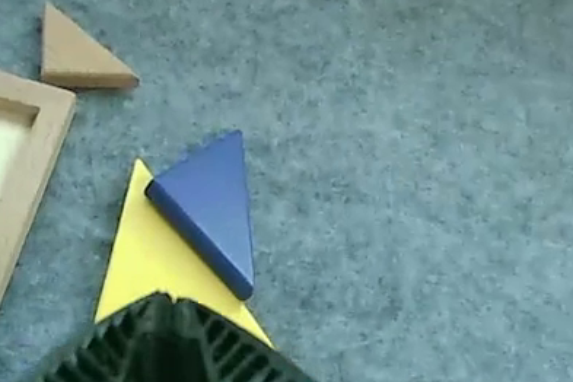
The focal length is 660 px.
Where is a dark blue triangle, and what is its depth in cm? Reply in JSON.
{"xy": [212, 206], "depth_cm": 21.3}
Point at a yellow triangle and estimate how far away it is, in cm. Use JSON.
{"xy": [152, 260], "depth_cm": 20.8}
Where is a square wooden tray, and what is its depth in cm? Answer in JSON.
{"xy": [12, 213], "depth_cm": 20.4}
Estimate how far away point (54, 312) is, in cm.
20.0
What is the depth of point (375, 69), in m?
0.272
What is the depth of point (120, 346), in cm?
10.8
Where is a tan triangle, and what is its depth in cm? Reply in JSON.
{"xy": [78, 56], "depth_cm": 23.4}
